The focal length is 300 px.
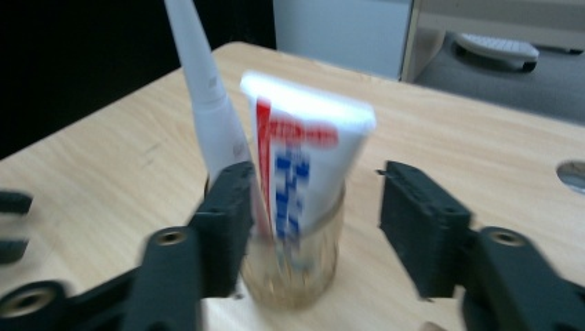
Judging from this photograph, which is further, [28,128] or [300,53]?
[300,53]

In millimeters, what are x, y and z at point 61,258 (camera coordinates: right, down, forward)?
(-199, 81, 256)

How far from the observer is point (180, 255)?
6.0 cm

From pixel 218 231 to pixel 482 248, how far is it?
2.30 inches

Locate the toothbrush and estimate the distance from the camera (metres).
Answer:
(203, 88), 0.126 metres

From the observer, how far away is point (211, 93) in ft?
0.42

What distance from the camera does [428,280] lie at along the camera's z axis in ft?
0.25

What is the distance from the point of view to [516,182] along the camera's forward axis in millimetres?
272

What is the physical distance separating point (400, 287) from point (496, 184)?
0.14 m

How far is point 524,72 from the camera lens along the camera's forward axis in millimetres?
1428

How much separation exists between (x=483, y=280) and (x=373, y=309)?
0.535 feet

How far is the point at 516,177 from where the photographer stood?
27.7cm

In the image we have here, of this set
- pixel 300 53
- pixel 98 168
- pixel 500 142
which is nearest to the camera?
pixel 500 142

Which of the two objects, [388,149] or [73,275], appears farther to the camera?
[388,149]

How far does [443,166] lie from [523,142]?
0.09 meters

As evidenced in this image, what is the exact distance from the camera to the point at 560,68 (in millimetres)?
1426

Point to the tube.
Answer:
(304, 171)

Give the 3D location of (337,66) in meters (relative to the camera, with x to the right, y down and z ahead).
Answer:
(0.070, -0.151, 0.460)

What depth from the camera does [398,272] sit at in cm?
22.2
